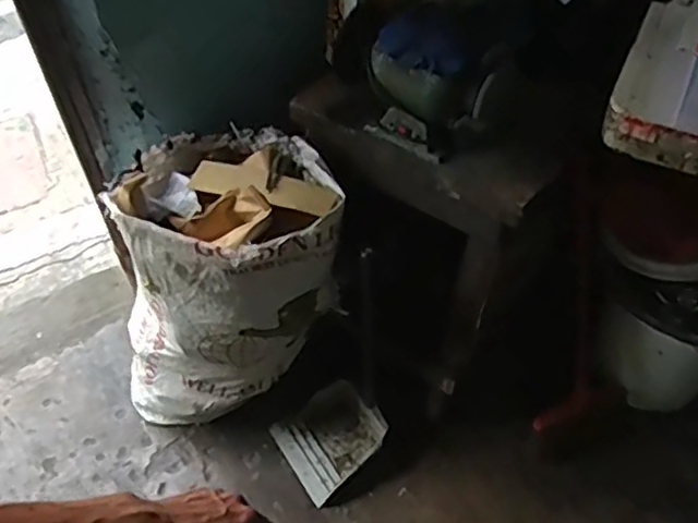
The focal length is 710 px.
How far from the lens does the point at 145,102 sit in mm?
1398

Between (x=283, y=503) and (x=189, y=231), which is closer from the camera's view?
(x=189, y=231)

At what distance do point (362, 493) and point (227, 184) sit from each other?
74.6 centimetres

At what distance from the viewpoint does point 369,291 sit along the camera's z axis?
161.0cm

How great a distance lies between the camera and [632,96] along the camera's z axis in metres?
1.004

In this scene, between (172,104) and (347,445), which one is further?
(347,445)

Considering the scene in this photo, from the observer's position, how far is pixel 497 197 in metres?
1.197

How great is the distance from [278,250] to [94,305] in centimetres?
127.1

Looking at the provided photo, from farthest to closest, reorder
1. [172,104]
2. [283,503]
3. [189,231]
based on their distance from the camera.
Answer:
[283,503] > [172,104] > [189,231]

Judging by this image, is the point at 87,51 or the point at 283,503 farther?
the point at 283,503

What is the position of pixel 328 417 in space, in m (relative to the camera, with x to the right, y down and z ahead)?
(-0.047, 0.367, 1.662)

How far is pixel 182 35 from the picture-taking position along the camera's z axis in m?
1.337

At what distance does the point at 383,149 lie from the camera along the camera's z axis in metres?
1.308

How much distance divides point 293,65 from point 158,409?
838 mm

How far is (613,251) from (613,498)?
54.6 centimetres

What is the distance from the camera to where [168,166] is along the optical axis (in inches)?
54.97

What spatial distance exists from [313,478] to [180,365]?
1.306ft

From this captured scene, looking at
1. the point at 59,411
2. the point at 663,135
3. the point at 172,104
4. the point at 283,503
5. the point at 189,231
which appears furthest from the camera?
the point at 59,411

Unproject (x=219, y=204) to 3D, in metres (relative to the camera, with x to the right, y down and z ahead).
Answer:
(-0.228, -0.101, 1.248)

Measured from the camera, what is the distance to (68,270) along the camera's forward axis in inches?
104.09

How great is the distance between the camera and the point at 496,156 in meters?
1.167

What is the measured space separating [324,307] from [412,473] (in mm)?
442

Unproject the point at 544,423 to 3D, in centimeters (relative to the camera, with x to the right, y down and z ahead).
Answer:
(43.9, 36.3, 159.0)
